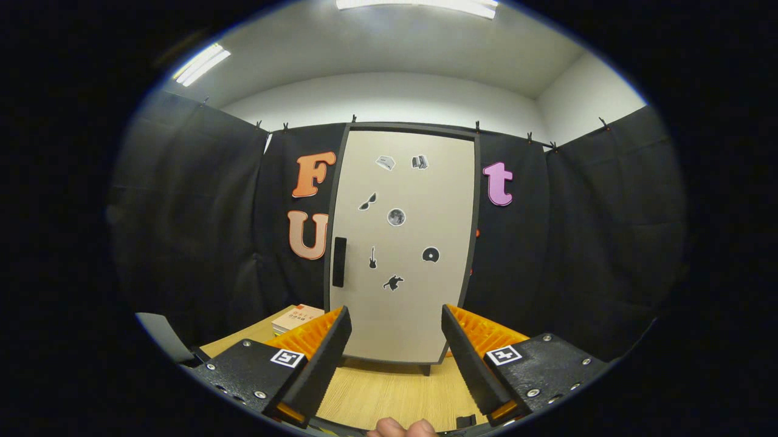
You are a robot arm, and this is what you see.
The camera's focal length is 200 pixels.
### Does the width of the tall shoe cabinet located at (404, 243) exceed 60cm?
No

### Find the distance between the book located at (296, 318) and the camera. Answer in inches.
Approx. 26.1in

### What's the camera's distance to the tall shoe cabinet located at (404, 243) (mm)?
Approx. 387mm

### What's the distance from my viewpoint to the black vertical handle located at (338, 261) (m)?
Approx. 0.392m

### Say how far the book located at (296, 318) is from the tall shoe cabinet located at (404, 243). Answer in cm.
Approx. 64.4cm

